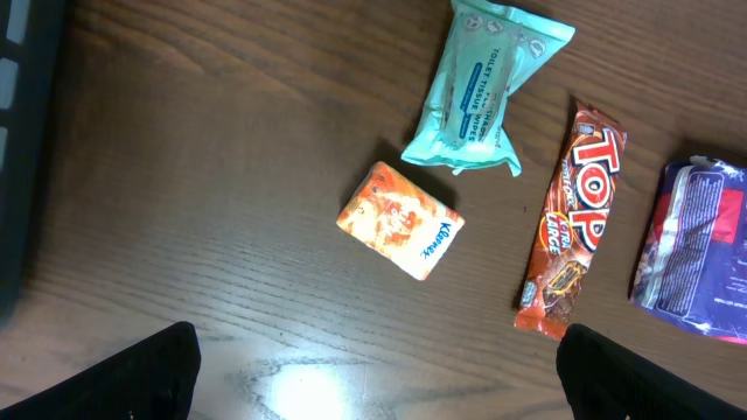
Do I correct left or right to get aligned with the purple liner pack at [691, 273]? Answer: Hmm, right.
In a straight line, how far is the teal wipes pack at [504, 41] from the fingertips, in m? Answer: I estimate 0.222 m.
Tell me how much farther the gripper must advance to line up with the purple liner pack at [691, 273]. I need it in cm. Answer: That'd be 16.2 cm.
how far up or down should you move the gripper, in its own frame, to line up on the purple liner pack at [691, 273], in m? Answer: Move 0.093 m down.
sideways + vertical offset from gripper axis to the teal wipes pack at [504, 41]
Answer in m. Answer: It's 0.083 m right and 0.064 m up in the gripper's frame.
